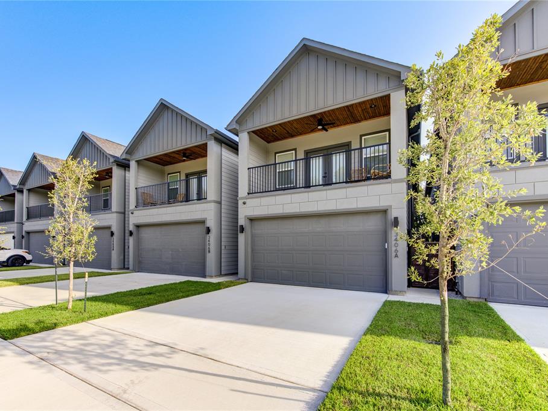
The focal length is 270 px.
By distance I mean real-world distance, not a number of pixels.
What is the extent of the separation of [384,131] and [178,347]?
8.96 meters

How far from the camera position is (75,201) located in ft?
20.4

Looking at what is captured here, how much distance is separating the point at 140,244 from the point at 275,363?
12194 mm

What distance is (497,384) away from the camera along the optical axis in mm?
2800

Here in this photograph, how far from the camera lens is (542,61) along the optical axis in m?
6.45

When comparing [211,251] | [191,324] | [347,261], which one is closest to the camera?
[191,324]

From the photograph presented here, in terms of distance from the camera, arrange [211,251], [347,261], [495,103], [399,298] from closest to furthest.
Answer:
[495,103], [399,298], [347,261], [211,251]

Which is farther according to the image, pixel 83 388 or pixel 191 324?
pixel 191 324

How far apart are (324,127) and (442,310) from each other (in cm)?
816

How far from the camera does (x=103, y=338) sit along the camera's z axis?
430cm

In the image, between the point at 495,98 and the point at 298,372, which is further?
the point at 495,98

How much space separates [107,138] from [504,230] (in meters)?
20.7

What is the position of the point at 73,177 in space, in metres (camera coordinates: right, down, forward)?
(-4.67, -0.65, 6.22)

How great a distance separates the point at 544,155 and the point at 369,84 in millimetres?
4781

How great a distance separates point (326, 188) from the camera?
28.7 feet

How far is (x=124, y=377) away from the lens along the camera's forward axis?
3.07m

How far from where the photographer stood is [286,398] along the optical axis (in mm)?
2665

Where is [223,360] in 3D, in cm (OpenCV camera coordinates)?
(-67, 203, 352)

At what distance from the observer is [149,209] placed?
1310 centimetres

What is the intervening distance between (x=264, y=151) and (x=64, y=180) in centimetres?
725

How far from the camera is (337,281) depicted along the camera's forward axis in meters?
8.43

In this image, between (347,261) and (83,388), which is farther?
(347,261)

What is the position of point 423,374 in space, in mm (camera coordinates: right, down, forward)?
(1673, 1892, 2980)
